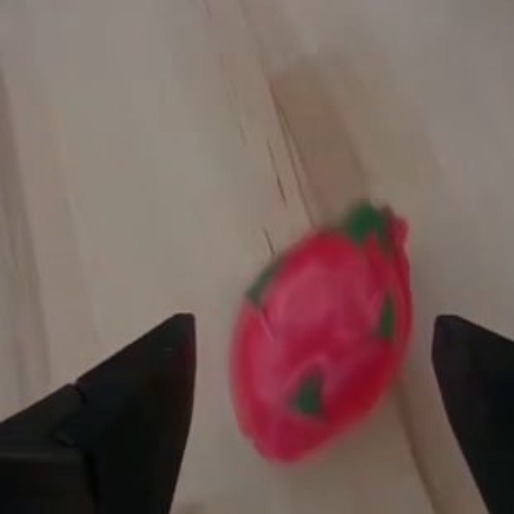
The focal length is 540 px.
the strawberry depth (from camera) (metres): 0.13
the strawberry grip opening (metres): 0.06
